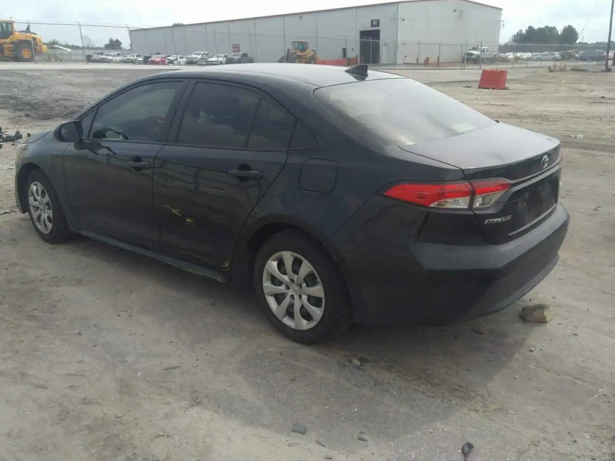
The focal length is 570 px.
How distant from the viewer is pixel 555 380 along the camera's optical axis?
3.26 metres

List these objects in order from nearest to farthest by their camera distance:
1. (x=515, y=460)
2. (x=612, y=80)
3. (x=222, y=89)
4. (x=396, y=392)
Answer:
(x=515, y=460), (x=396, y=392), (x=222, y=89), (x=612, y=80)

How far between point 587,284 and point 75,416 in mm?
3747

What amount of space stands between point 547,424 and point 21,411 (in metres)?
2.72

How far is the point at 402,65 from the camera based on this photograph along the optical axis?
53.6 metres

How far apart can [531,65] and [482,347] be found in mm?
60654

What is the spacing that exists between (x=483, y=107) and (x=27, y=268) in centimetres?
1403

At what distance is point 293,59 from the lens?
4177 cm

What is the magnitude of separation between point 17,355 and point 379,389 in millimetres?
2233

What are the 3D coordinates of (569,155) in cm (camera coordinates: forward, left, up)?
(924, -426, 122)

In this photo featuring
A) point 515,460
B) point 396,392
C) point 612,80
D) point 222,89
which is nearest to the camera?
point 515,460

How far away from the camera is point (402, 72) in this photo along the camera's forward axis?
39401 mm

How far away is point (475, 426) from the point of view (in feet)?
9.50

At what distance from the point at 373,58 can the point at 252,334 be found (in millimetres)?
57087

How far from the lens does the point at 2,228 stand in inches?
230

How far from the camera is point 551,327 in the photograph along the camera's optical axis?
3828 mm

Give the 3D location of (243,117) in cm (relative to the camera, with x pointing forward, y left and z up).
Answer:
(377, 43, 75)

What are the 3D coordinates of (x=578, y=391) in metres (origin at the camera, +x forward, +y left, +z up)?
(3.16, -1.49, -0.88)

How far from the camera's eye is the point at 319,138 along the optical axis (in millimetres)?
3368

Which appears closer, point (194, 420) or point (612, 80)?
point (194, 420)

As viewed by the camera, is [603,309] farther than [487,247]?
Yes

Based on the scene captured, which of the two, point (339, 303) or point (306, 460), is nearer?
point (306, 460)

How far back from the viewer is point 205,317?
4015mm
